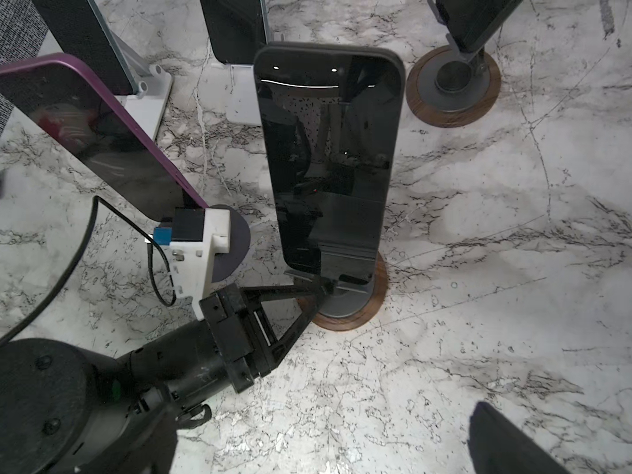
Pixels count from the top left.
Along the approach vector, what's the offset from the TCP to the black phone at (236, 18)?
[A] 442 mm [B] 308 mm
B
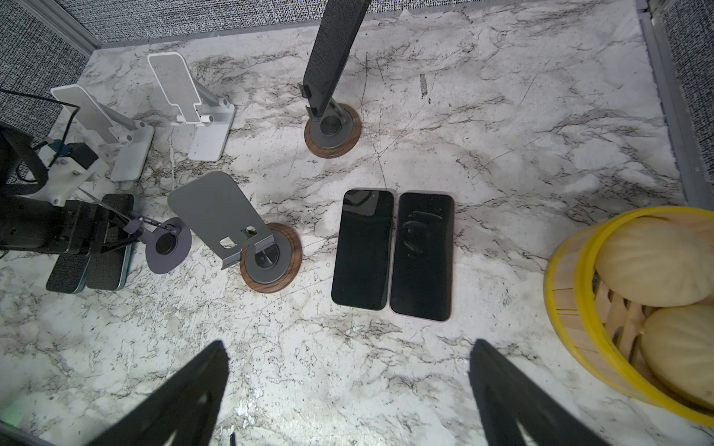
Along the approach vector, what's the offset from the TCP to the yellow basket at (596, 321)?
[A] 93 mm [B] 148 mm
A
